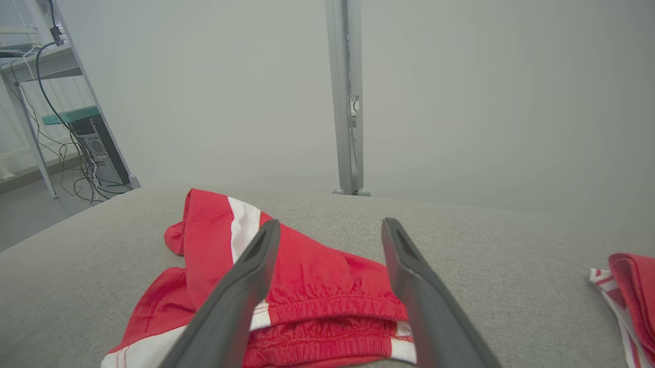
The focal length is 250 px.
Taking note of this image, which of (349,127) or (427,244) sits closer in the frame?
(427,244)

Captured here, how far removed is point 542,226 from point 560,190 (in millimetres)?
334

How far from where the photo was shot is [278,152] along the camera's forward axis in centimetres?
76.7

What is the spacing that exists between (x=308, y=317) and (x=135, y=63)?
1006 mm

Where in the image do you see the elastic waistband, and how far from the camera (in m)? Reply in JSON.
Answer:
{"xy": [328, 307], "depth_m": 0.197}

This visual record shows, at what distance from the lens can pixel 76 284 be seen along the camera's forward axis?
0.940ft

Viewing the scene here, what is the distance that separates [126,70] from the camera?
0.818 m

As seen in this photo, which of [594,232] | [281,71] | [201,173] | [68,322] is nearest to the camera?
[68,322]

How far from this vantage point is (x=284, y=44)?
609 mm

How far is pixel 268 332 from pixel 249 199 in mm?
302

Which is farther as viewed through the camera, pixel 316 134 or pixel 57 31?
pixel 57 31

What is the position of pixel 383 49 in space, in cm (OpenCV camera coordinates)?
(12.2, -34.2, 55.0)

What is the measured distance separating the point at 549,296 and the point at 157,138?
3.727ft

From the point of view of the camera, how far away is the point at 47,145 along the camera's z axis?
1.749 metres

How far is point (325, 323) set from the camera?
196mm

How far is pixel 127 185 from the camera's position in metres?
1.645

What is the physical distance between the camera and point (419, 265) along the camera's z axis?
0.077 m

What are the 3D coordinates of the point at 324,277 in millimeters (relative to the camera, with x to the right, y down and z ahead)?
(-2, 63, 217)
